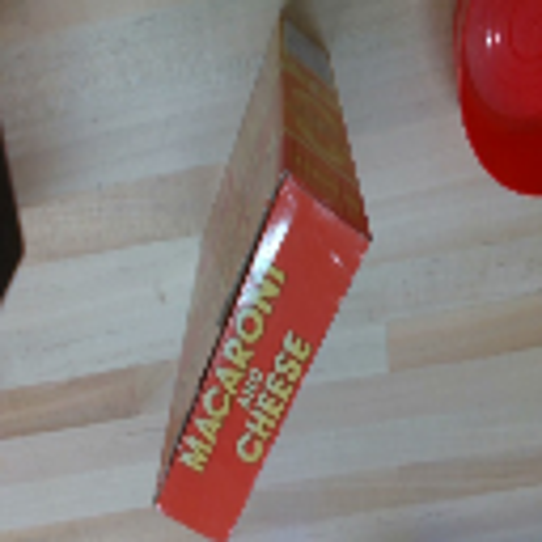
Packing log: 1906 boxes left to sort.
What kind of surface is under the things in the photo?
They are on a pale surface with a wood-grain plank pattern.
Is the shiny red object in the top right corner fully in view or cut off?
Cut off by the photo's edge
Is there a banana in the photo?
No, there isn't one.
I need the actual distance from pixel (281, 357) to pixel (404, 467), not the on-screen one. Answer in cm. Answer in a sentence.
Pixel (281, 357) and pixel (404, 467) sit about 25.8 cm from each other.
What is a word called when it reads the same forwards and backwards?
A word that reads the same both ways is called a palindrome.
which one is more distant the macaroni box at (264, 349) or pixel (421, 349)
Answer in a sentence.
Between the macaroni box at (264, 349) and pixel (421, 349), the greater distance from the camera belongs to pixel (421, 349).
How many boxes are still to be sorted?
1906 boxes
